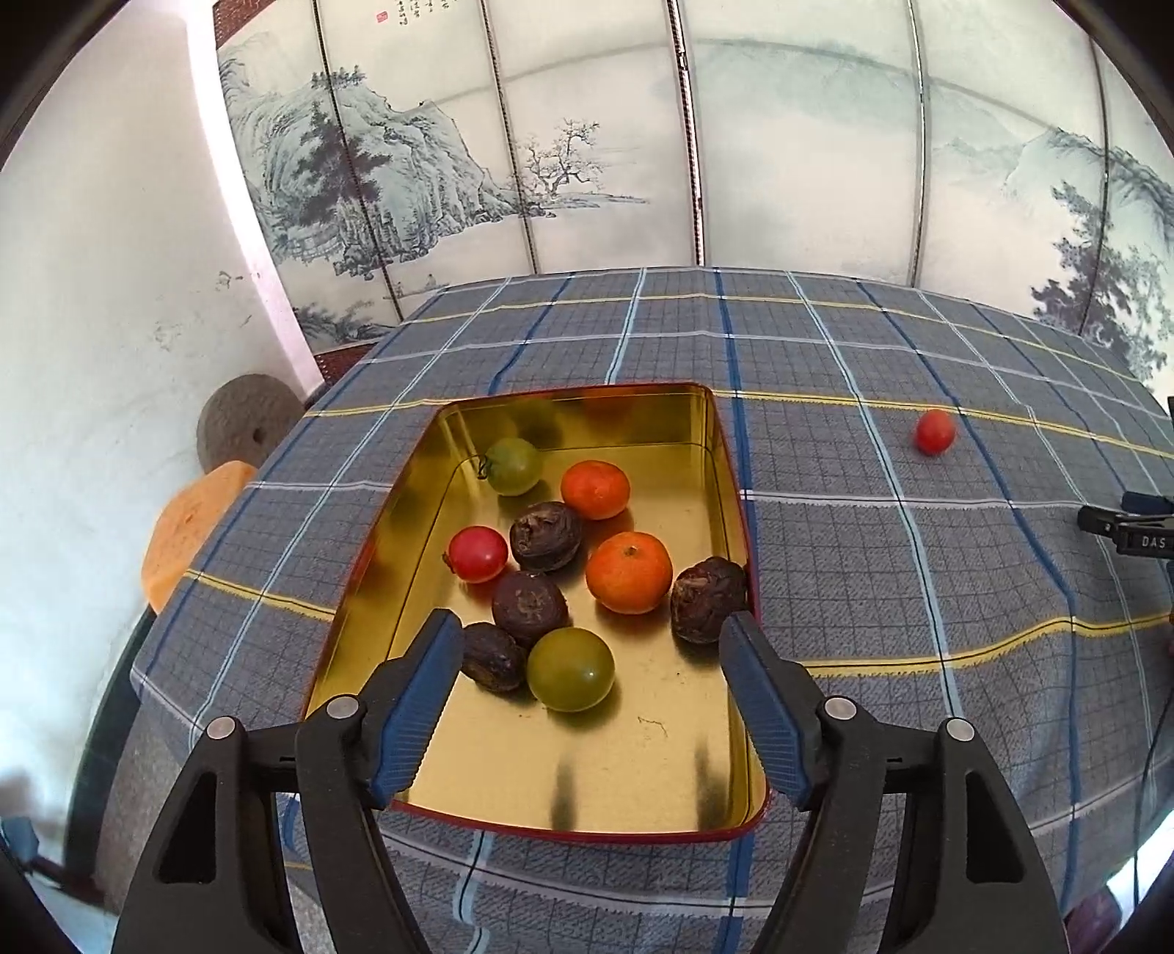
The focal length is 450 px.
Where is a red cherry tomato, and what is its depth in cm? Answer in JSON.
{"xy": [478, 554], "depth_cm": 22.2}
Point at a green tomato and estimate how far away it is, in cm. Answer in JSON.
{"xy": [571, 670], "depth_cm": 16.5}
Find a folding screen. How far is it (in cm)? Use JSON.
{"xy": [588, 147], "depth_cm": 78.1}
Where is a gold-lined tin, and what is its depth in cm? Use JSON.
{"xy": [513, 764], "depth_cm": 16.7}
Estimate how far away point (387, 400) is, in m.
0.409
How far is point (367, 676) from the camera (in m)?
0.187
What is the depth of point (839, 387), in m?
0.324
